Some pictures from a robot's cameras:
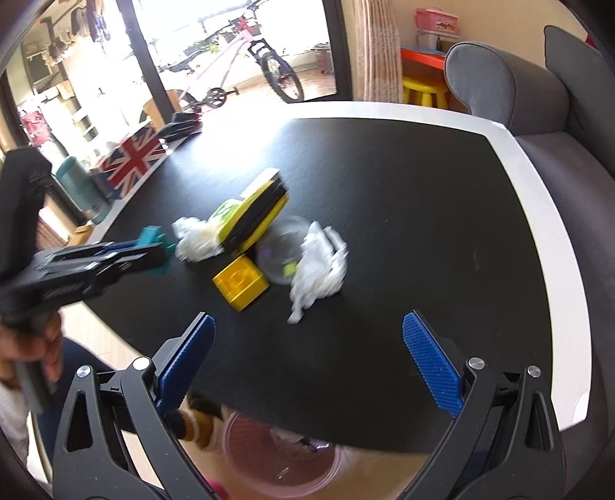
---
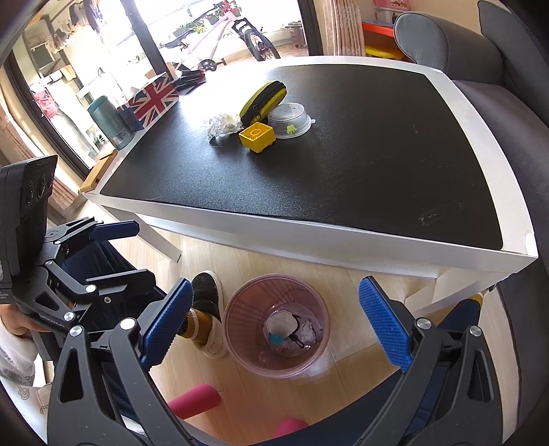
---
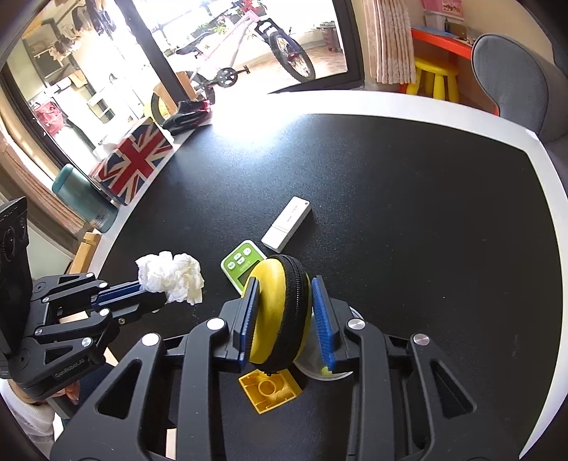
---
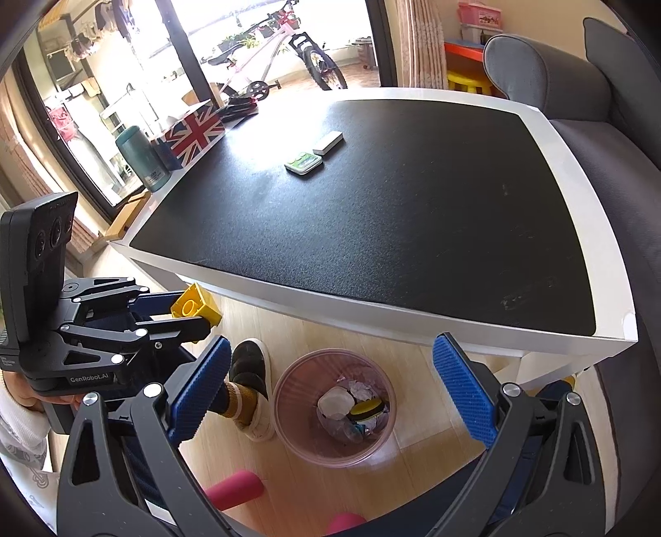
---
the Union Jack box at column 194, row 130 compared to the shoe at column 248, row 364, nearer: the Union Jack box
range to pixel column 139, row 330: 12.1 centimetres
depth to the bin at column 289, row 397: 43.7 centimetres
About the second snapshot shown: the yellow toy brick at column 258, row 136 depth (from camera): 23.1 centimetres
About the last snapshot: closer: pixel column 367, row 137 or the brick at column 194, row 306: the brick at column 194, row 306
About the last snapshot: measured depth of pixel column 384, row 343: 61.9 centimetres
